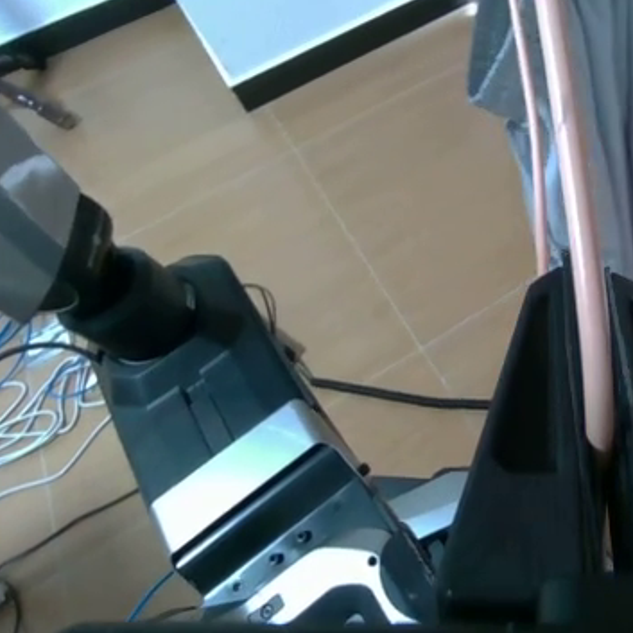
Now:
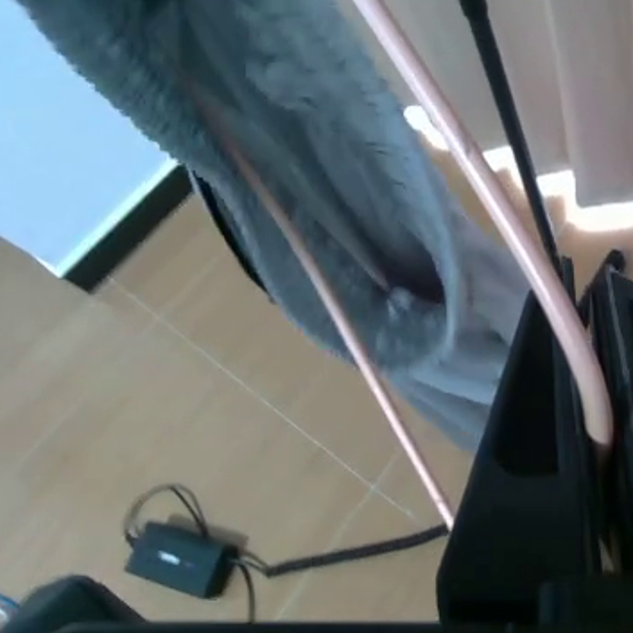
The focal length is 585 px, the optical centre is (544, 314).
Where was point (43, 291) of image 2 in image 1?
[209, 99]
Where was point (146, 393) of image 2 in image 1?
[264, 206]
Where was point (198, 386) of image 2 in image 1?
[308, 216]
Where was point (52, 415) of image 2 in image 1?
[186, 197]
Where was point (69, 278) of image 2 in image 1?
[236, 91]
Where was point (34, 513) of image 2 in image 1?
hidden
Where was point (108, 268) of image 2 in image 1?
[269, 95]
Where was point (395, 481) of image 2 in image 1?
[442, 351]
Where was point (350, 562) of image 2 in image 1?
[381, 401]
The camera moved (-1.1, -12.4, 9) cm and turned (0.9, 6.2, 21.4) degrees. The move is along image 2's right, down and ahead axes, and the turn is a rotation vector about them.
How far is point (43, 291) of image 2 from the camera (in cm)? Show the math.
Match in image 1: (209, 99)
Lens distortion: too large to triangulate
Depth by eye: about 152.9 cm
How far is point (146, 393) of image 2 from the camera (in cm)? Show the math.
Match in image 1: (264, 206)
Lens distortion: too large to triangulate
Depth by eye: about 131.5 cm
